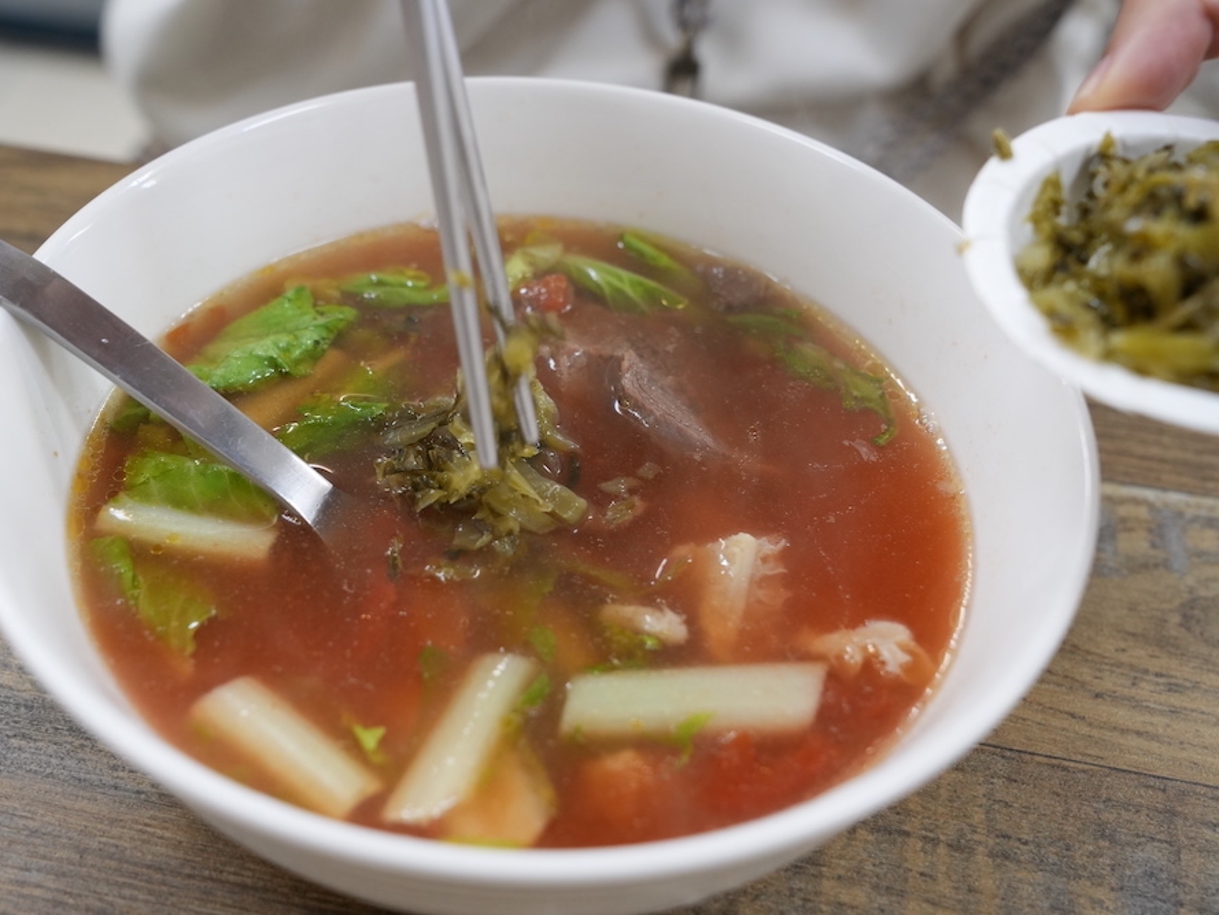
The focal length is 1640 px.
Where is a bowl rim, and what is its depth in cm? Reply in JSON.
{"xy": [484, 859], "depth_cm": 23.7}
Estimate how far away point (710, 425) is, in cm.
35.2
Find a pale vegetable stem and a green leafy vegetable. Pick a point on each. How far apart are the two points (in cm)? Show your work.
Pale vegetable stem: pixel (694, 700), depth ≈ 29.6 cm
Green leafy vegetable: pixel (272, 342), depth ≈ 35.5 cm
Difference across the image ≈ 11.0 cm
Depth difference = 35.5 − 29.6 = 5.9 cm
Straight-line distance = √(difference across the image² + depth difference²) = √(11.0² + 5.9²) = 12.5 cm
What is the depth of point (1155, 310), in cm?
26.2
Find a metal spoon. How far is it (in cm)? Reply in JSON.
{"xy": [106, 350], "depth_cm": 31.1}
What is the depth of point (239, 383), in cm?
34.8
